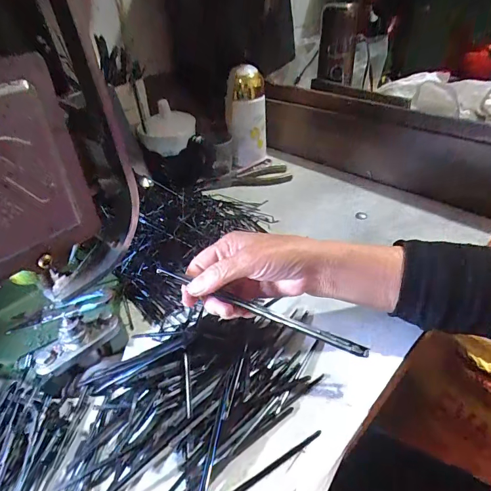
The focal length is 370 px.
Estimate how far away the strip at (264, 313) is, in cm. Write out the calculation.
Endpoints: (157, 269), (369, 354)
Physical span ≈ 19.3 cm
Span in the image = √((369 − 157)² + (354 − 269)²) = 228 px
Depth = focal length × physical span / span in the image = 370 × 19.3 / 228 = 31.3 cm
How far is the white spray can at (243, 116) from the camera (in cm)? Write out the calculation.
Endpoints: (245, 64), (245, 169)
Physical span ≈ 17.0 cm
Span in the image = 169 − 64 = 105 px
Depth = focal length × physical span / span in the image = 370 × 17.0 / 105 = 59.9 cm
